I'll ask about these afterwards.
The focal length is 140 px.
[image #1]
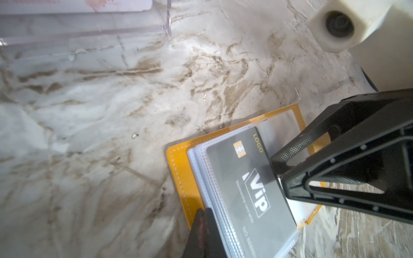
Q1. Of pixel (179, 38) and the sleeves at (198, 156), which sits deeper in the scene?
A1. Pixel (179, 38).

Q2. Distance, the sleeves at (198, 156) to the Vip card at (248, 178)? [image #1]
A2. 42 mm.

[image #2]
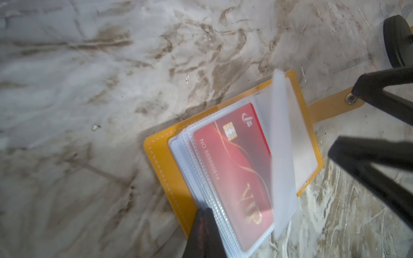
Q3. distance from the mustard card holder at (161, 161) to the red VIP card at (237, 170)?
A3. 51 mm.

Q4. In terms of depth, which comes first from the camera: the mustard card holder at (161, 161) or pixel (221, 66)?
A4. The mustard card holder at (161, 161).

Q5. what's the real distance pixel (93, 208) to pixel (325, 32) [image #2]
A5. 303 mm.

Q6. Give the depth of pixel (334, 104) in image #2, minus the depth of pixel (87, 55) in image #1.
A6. 47 mm.

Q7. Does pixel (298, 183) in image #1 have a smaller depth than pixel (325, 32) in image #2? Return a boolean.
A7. True

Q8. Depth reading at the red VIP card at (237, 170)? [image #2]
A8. 100 mm.

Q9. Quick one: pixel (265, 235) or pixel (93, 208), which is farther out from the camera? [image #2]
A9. Pixel (265, 235).

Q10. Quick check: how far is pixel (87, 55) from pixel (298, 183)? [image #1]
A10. 158 mm.

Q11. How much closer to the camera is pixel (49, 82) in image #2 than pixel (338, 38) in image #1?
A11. 27 mm.

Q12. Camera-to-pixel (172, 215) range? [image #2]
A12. 93 mm.

